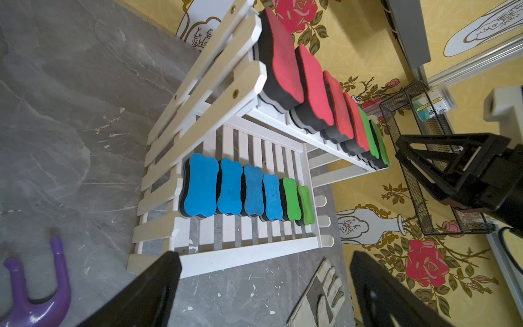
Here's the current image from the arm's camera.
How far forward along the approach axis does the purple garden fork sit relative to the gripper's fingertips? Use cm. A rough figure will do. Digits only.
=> 4
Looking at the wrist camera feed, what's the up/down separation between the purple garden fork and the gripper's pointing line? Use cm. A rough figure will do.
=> down: 15
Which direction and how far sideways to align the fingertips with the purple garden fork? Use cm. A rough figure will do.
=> left: 24
